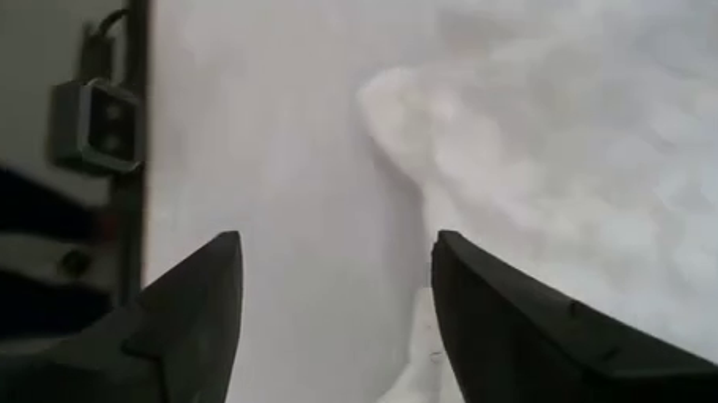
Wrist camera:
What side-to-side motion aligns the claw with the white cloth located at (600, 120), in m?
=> From here, 0.124 m right.
